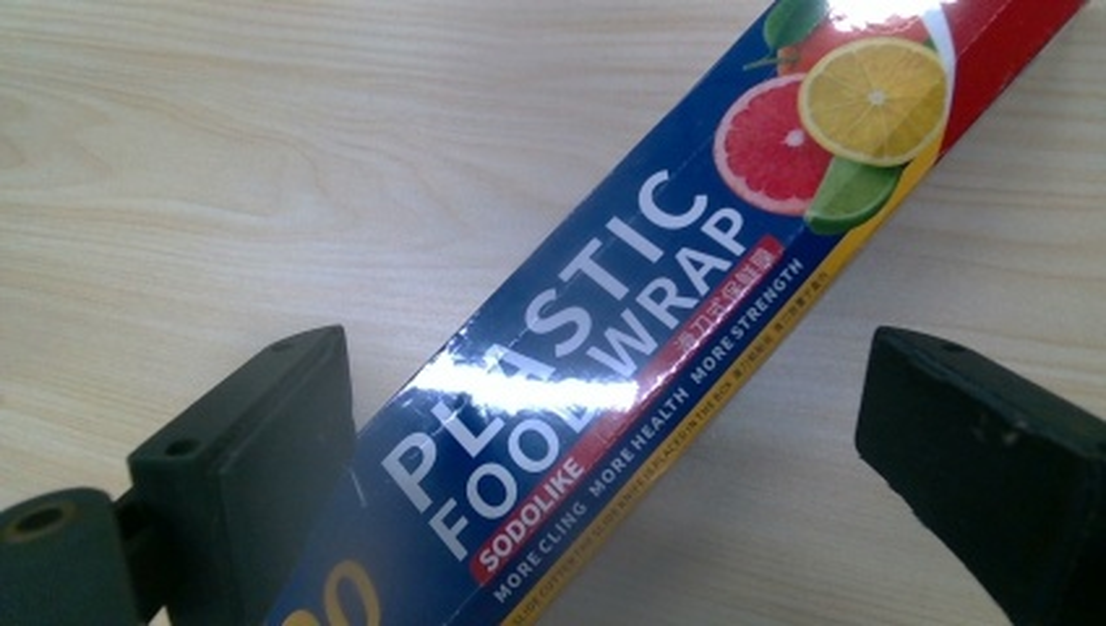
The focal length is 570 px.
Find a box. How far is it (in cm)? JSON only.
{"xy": [528, 436], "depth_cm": 11.1}
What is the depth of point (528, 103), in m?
0.191
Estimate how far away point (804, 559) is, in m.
0.147
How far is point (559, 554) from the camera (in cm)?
10.8
